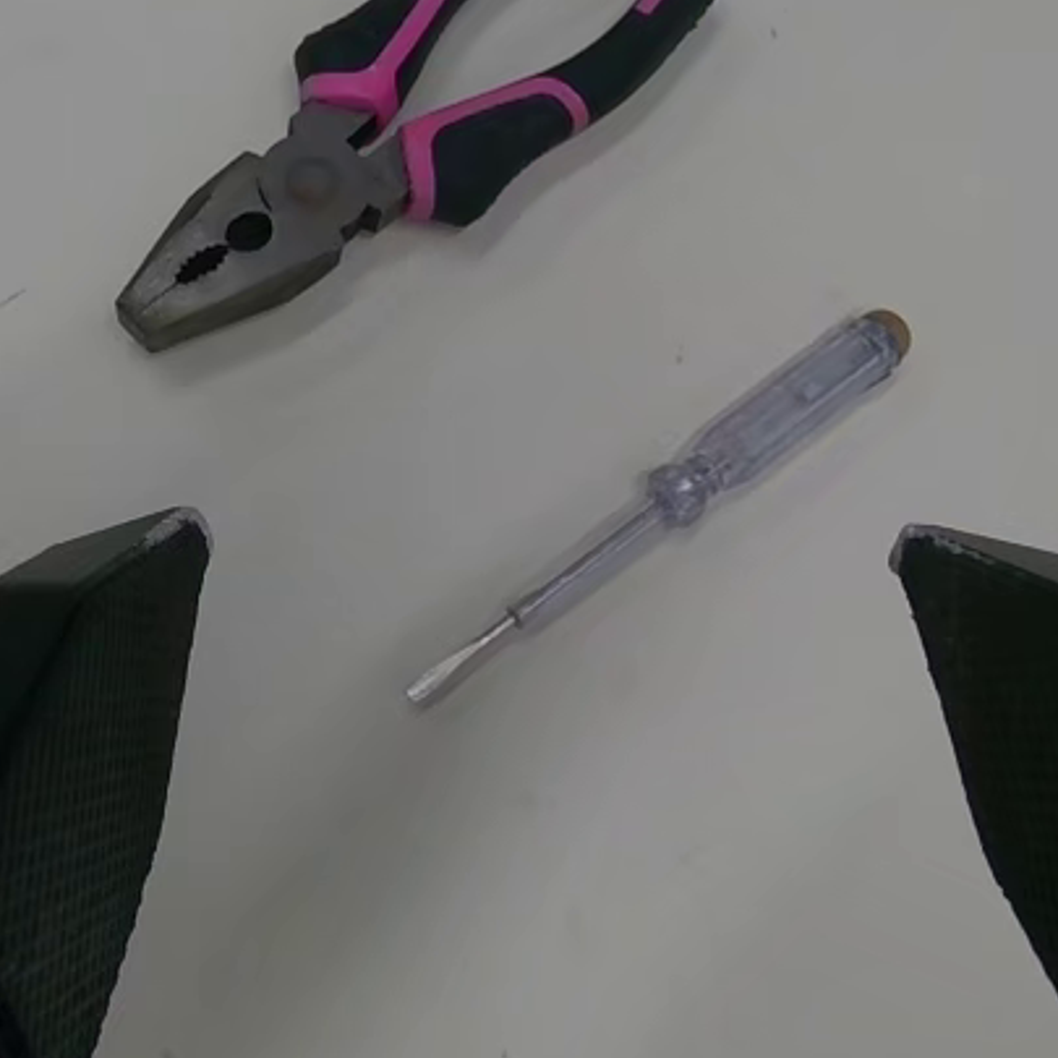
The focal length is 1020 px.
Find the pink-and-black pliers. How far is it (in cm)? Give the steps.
Location: (257, 236)
Endpoints: (332, 24), (480, 213)
Apparent size = sqrt((480 - 332)^2 + (213 - 24)^2) = 240 px
Real size ≈ 4.7 cm
Distance from the camera = focal length * real size / apparent size = 1020 * 4.7 / 240 = 20.0 cm
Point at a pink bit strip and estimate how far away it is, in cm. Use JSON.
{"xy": [367, 90], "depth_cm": 19.5}
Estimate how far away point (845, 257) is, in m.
0.229
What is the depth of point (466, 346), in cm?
20.1
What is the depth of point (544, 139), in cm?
20.6
